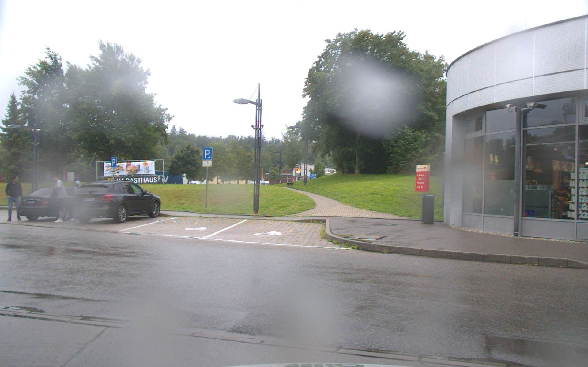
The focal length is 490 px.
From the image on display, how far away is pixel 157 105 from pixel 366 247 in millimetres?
48584

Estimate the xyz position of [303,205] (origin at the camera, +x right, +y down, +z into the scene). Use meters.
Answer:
(0.26, 1.22, 25.00)

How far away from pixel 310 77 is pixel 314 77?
0.29m

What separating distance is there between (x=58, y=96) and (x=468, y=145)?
5133 cm

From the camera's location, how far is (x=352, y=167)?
50.5 metres

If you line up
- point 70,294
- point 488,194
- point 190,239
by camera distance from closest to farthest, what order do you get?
point 70,294
point 190,239
point 488,194

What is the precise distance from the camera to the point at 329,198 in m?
30.5

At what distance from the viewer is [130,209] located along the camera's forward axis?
20620 mm

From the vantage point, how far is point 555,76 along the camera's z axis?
42.3ft

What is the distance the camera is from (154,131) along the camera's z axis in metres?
62.7

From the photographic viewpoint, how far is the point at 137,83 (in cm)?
5150

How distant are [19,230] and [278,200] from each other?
12071 mm

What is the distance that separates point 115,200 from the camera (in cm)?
1977

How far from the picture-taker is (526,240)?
40.0ft

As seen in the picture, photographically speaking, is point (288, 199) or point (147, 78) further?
point (147, 78)

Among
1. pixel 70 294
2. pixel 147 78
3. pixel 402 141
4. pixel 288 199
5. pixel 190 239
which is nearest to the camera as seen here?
pixel 70 294

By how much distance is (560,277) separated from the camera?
27.5ft

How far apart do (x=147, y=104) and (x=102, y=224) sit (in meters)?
33.8

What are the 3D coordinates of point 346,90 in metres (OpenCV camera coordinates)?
(3.96, -7.09, 41.03)

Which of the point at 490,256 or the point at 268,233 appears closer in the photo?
the point at 490,256

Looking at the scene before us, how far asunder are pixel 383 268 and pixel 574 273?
335cm

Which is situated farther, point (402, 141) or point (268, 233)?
point (402, 141)

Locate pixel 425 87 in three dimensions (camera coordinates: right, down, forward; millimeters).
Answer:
(10890, -7637, 42643)
